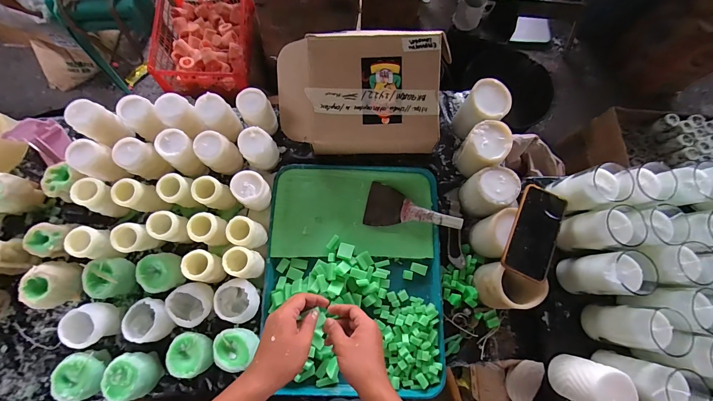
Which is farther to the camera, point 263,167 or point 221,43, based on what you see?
point 221,43

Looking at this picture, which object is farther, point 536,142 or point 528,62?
point 528,62

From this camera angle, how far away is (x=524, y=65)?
47.11 inches

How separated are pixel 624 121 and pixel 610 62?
59.6 cm

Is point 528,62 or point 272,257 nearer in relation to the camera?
point 272,257

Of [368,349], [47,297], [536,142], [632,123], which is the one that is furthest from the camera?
[632,123]

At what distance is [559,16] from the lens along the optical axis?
1494 millimetres

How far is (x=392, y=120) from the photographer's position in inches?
24.43

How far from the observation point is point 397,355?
1.916 ft

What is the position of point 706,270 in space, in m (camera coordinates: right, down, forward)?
(0.546, 0.109, 0.494)

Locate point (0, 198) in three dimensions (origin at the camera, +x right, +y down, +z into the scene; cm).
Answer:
(-65.4, -0.3, 58.1)

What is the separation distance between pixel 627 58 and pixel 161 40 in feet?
6.358

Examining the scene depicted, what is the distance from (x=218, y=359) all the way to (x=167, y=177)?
1.080 feet

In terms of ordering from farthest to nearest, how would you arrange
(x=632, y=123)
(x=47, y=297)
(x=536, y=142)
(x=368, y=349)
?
(x=632, y=123) → (x=536, y=142) → (x=47, y=297) → (x=368, y=349)

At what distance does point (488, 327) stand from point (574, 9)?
158.4 centimetres

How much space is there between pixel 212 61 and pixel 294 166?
2.374 ft

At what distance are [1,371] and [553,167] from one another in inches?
56.98

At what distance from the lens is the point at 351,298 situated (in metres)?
0.607

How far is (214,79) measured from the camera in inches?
44.87

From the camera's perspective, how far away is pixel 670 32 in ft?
4.207

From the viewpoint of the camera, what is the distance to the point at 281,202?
65.2 cm

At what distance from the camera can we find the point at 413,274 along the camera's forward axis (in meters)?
0.630

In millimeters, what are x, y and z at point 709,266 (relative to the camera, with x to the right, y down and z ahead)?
(549, 103, 492)
